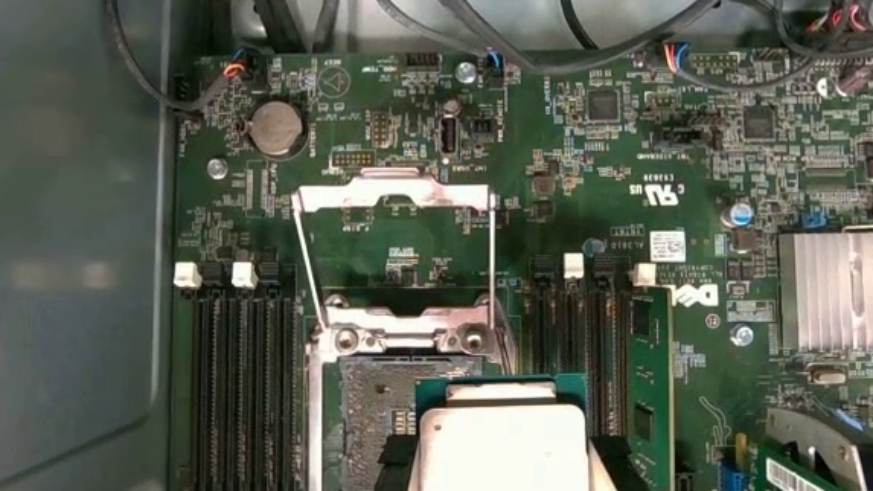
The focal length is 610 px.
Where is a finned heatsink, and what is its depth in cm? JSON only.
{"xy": [846, 290], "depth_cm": 20.9}
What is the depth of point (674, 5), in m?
0.24
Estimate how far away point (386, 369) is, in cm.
21.8
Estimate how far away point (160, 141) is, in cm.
22.3
